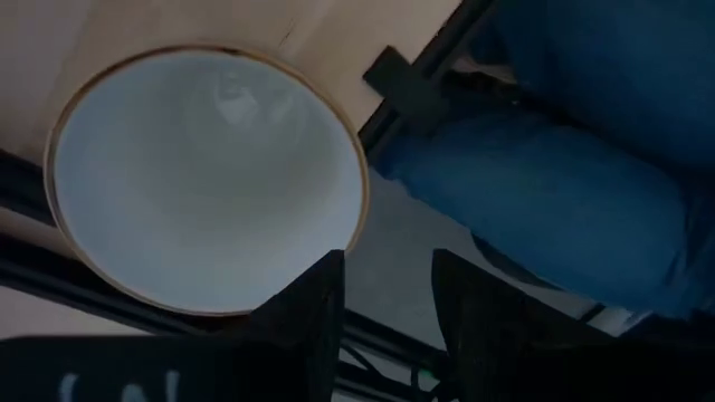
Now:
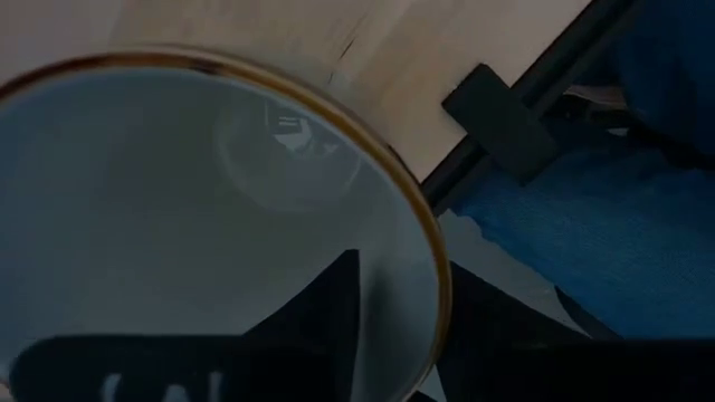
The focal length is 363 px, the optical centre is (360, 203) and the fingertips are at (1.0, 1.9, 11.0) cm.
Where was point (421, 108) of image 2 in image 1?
[349, 80]
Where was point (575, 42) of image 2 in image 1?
[455, 29]
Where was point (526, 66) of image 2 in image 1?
[422, 47]
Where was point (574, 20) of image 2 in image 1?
[455, 10]
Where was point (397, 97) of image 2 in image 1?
[328, 72]
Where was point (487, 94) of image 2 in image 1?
[395, 69]
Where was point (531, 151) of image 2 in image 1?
[431, 111]
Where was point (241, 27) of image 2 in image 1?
[200, 20]
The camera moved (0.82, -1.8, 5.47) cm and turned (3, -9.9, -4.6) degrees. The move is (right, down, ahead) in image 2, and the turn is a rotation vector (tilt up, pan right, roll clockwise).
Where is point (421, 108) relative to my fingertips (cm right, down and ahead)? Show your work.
Same point in image 1: (349, 80)
Lens distortion: small
Corrected for the turn = (349, 80) rotated by (-3, 9.9, 4.6) degrees = (421, 102)
Shift in y = 102 - 108 = -6 px, too small to triangulate
Depth by eye: about 18.1 cm
Right of the camera = (x - centre x) * depth / focal length = (421 - 360) * 18.1 / 363 = 3.0 cm
Down from the camera = (y - centre y) * depth / focal length = (108 - 203) * 18.1 / 363 = -4.7 cm
Offset = (right, down, depth) - fingertips = (3.0, -4.7, 18.1) - (1.0, 1.9, 11.0) = (2.0, -6.6, 7.1) cm
Is that point where the fingertips would close? no
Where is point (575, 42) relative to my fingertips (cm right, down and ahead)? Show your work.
Same point in image 1: (455, 29)
Lens distortion: small
Corrected for the turn = (455, 29) rotated by (-3, 9.9, 4.6) degrees = (537, 52)
Shift in x = 537 - 575 = -38 px
Pixels from centre = 537 - 360 = 177 px
Depth = (focal length * move right - pixels from centre * move ahead) / shift = (363 * 0.82 - 177 * 5.47) / (-38) = (297.66 - 968.19) / (-38) = -670.53 / (-38) = 17.6 cm
Right of the camera: about 10.6 cm
Down from the camera: about -7.9 cm
Offset = (right, down, depth) - fingertips = (10.6, -7.9, 17.6) - (1.0, 1.9, 11.0) = (9.6, -9.8, 6.6) cm
Is that point where the fingertips would close? no
